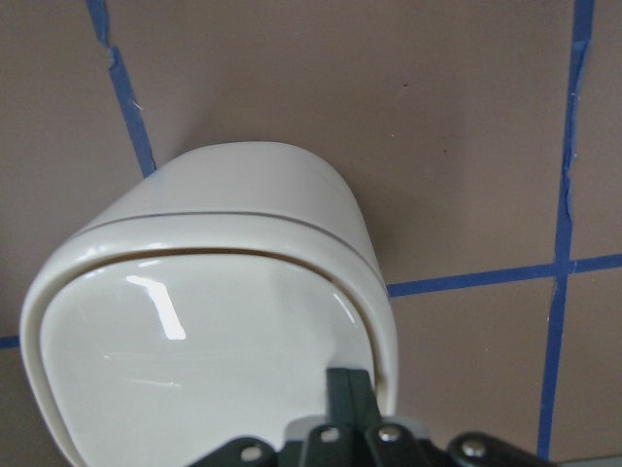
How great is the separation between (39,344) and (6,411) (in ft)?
0.88

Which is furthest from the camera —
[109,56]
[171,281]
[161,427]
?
[109,56]

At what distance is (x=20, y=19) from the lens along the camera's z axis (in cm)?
22.4

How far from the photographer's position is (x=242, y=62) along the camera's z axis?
0.23 metres

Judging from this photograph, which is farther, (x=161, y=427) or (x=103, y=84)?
(x=103, y=84)

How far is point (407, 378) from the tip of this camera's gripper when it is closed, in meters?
0.18

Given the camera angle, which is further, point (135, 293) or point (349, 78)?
point (349, 78)

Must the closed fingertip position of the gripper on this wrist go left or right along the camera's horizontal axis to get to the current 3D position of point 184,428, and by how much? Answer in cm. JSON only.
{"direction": "left", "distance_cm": 5.8}

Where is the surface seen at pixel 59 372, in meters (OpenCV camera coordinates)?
(-0.086, 0.048, 0.150)

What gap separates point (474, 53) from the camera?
0.23 metres

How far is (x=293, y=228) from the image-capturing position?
0.454 ft

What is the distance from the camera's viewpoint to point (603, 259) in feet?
0.94

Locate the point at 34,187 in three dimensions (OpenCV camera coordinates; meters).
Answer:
(-0.167, -0.025, 0.264)

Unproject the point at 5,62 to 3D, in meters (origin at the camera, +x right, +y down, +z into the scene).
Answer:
(-0.163, -0.088, 0.233)

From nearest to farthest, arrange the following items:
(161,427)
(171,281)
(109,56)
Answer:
(171,281) → (161,427) → (109,56)

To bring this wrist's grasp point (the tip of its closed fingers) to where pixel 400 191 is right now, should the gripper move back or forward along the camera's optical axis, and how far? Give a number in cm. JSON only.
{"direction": "forward", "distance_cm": 10.7}

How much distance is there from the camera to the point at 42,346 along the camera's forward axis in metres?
0.15

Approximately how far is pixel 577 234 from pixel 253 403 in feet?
0.75

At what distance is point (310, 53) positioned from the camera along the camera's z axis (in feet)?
0.77

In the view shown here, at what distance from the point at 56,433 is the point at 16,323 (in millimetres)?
183

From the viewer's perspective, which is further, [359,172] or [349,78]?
[359,172]

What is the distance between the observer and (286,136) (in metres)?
0.25

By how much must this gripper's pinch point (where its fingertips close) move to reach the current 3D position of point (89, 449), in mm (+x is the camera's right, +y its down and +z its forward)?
(-95, 21, 6)

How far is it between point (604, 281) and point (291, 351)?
0.25m

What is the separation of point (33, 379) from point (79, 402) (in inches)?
0.67

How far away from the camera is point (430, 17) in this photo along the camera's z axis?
0.23 meters

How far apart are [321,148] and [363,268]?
0.13 metres
